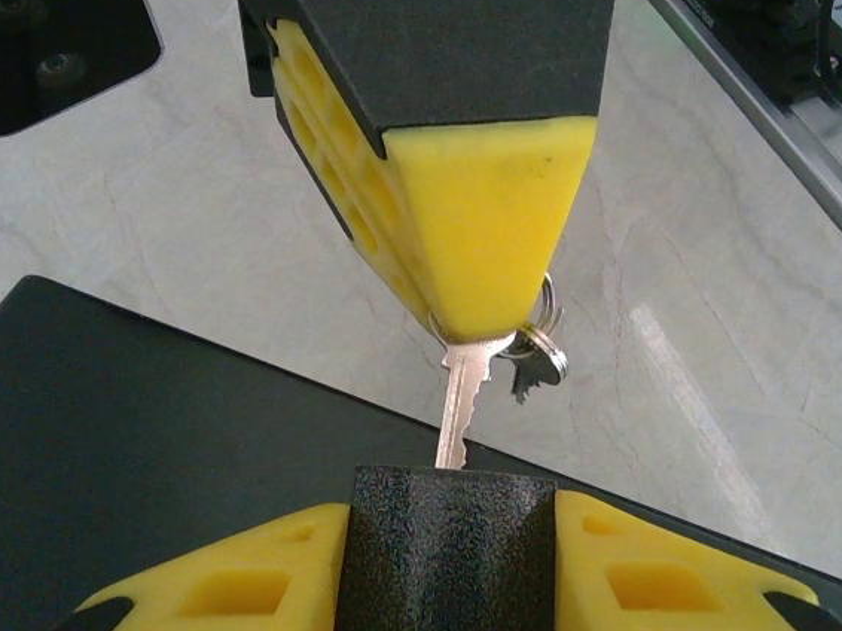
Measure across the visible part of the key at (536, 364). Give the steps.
Real size ≈ 1.0 cm
Endpoints: (515, 363), (567, 366)
Apparent size = √((567 − 515)² + (366 − 363)²) = 52 px
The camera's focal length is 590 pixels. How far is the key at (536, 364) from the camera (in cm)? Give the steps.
Depth = focal length × real size ÷ apparent size = 590 × 1.0 ÷ 52 = 11.3 cm
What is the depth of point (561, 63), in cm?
8.9
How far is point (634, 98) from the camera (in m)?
0.376
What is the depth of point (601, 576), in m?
0.067
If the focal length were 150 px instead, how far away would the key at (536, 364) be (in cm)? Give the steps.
Depth = focal length × real size ÷ apparent size = 150 × 1.0 ÷ 52 = 2.9 cm
